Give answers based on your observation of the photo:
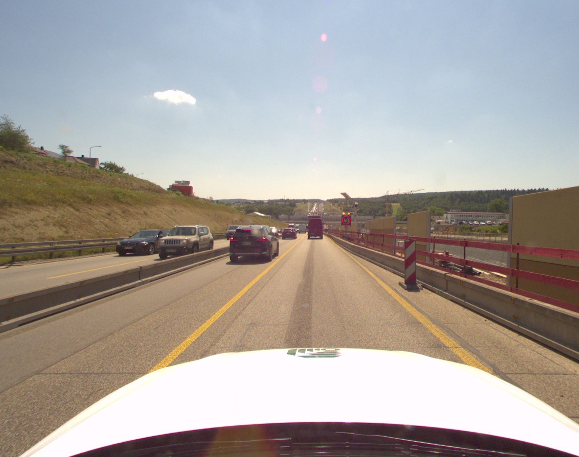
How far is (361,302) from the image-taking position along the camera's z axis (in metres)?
6.44

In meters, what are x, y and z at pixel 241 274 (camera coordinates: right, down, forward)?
(-1.55, 1.47, 10.73)

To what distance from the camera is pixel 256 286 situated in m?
8.42

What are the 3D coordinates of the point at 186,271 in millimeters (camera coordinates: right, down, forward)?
(-3567, 1498, 11639)

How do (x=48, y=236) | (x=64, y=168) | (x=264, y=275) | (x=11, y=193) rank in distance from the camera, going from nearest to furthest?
(x=264, y=275) < (x=48, y=236) < (x=11, y=193) < (x=64, y=168)

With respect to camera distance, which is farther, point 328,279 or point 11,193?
point 11,193

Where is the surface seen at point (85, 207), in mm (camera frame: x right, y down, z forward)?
(-18682, -1946, 31200)

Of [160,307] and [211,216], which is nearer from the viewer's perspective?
[160,307]

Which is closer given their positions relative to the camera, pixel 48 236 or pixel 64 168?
pixel 48 236

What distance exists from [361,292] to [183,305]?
3806 millimetres

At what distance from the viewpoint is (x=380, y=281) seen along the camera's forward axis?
8.89 metres

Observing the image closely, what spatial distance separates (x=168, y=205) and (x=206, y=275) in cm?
4716

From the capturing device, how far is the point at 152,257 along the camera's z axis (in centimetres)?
1790

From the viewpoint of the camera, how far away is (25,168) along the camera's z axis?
42.5 m

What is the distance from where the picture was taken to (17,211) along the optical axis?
75.0ft

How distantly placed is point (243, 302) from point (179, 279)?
4.03 meters

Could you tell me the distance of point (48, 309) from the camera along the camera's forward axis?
19.7 ft

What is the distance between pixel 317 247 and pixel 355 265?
12005mm

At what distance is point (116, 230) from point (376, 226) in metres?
29.7

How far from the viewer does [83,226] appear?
2709 cm

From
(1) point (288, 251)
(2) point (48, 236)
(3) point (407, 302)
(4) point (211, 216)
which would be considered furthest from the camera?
(4) point (211, 216)

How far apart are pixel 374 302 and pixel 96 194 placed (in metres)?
37.2

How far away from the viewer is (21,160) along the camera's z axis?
4306 centimetres
